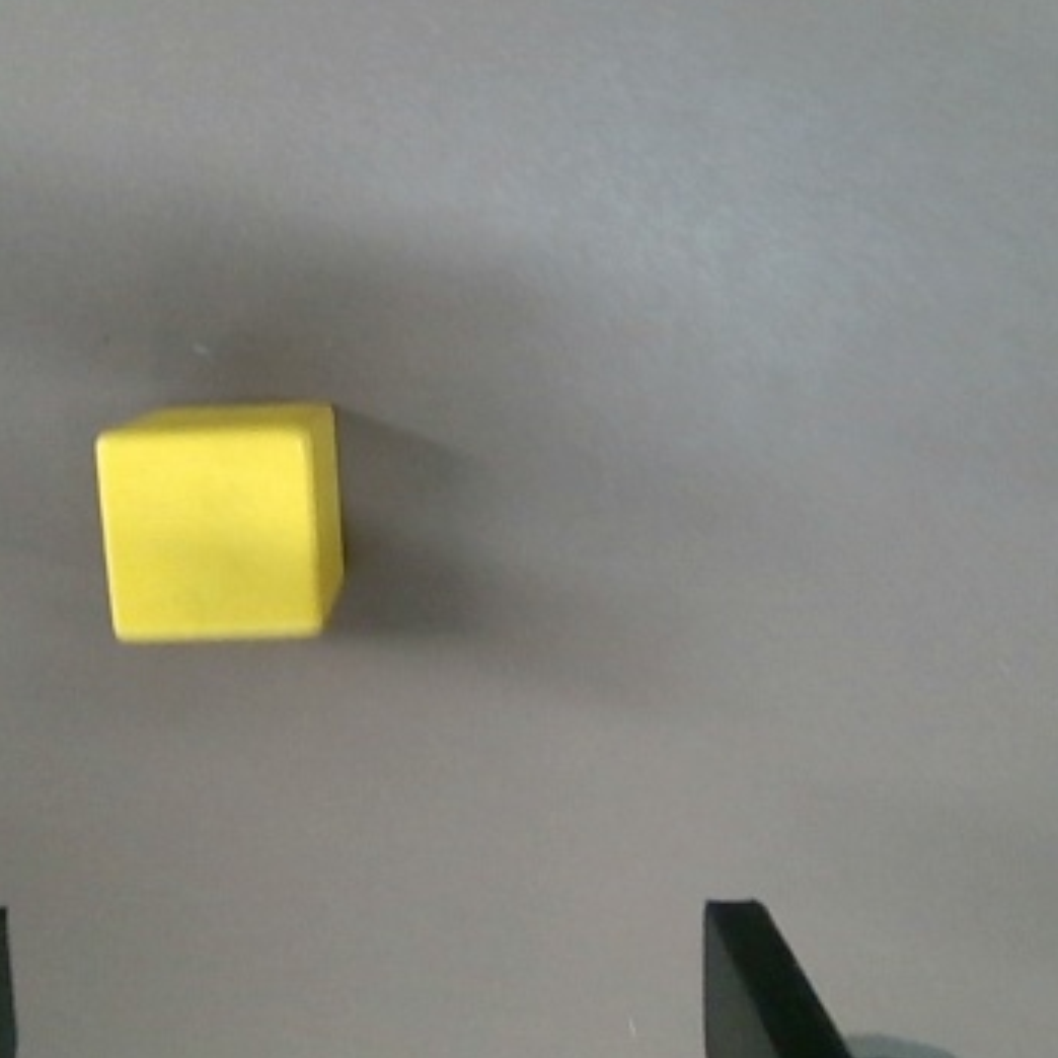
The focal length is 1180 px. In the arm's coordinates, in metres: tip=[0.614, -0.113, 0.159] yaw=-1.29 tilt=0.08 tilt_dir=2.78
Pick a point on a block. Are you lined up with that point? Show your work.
Block: pixel (217, 494)
Spot straight below the gripper: (420, 608)
Offset right in the picture ≈ -0.042 m
Offset up in the picture ≈ 0.040 m
Picture right, in the arm's axes = (cos(yaw), sin(yaw)) = (cos(-1.29), sin(-1.29)) = (0.277, -0.961)
Picture up, in the arm's axes = (-sin(yaw), cos(yaw)) = (0.961, 0.277)
Move = offset right × picture right + offset up × picture up = -0.042 × (0.277, -0.961) + 0.040 × (0.961, 0.277) = (0.027, 0.051) m
Target = tip + move = (0.614, -0.113) + (0.027, 0.051) = (0.641, -0.062) m
Length of the move = √(0.027² + 0.051²) = 0.058 m
Lined up (within 0.02 m)? 0.058 ≥ 0.02, so no
